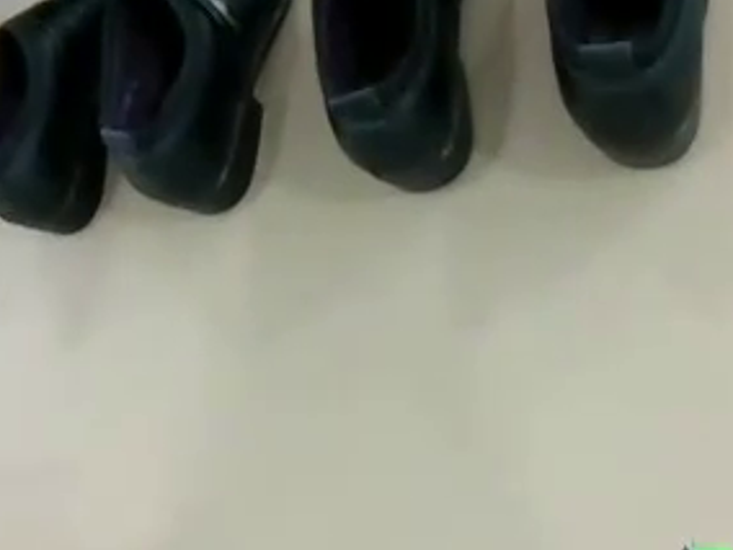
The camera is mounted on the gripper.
depth at pixel (538, 515) - 46.3 cm
camera range to pixel (101, 58) - 56.7 cm
pixel (189, 295) depth from viewpoint - 59.1 cm
